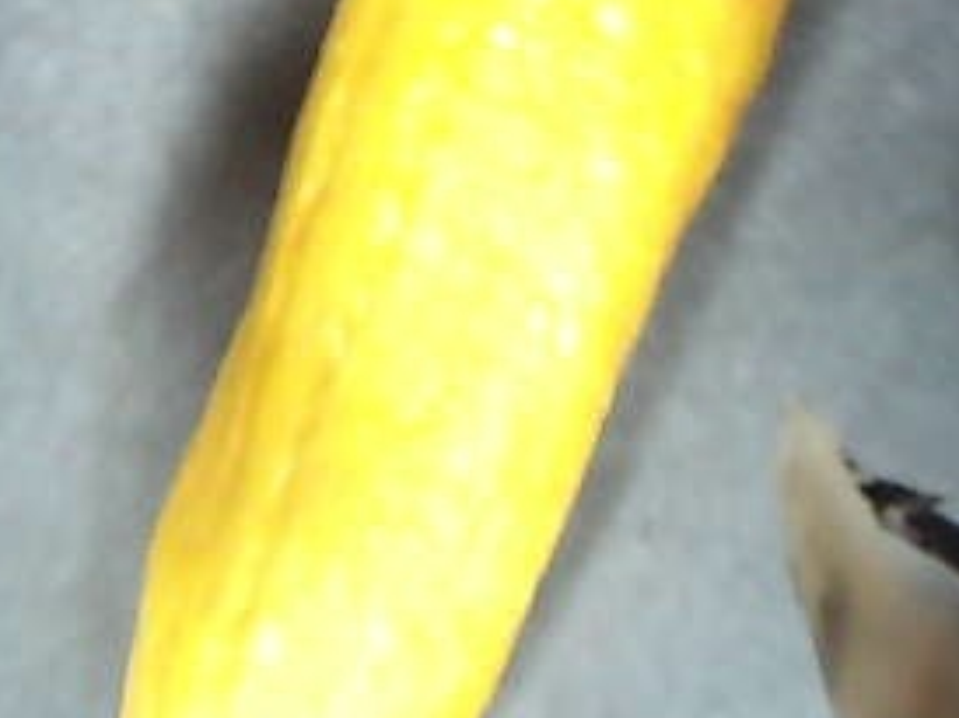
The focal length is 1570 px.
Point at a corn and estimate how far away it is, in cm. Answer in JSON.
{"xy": [474, 292], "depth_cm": 13.5}
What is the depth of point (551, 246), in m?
0.134
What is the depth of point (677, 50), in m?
0.132
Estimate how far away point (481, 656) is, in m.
0.142
